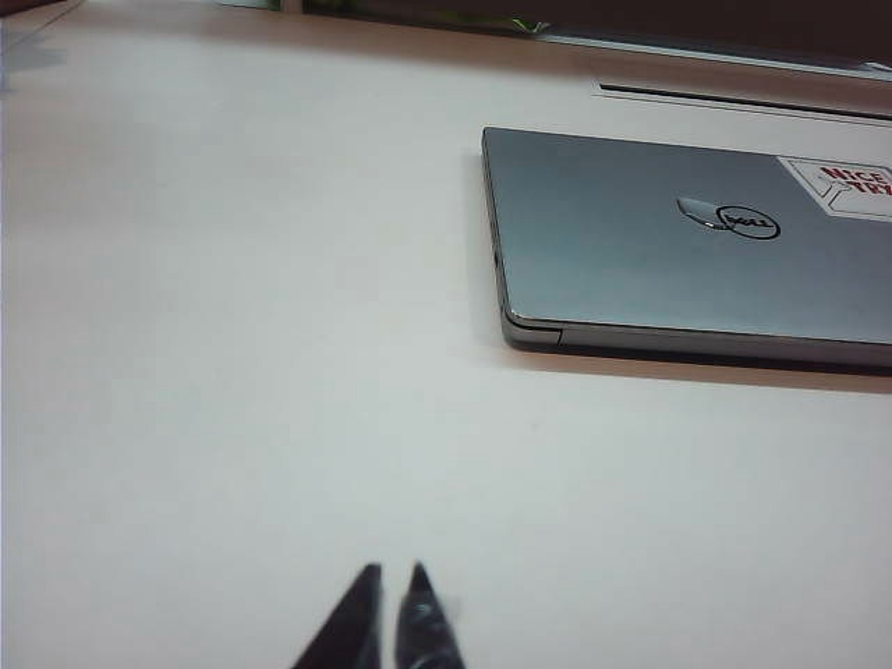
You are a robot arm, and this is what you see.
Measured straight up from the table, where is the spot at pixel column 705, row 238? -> 21 millimeters
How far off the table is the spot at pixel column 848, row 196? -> 20 millimeters
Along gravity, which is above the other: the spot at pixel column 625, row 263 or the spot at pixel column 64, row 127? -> The spot at pixel column 625, row 263
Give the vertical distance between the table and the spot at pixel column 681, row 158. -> 21 millimeters
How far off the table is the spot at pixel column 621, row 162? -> 21 millimeters
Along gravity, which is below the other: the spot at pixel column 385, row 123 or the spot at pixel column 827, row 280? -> The spot at pixel column 385, row 123
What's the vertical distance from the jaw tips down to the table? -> 117 millimeters
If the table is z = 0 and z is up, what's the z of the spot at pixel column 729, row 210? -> 21 millimeters
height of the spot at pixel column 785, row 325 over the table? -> 21 millimeters
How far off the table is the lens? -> 208 millimeters
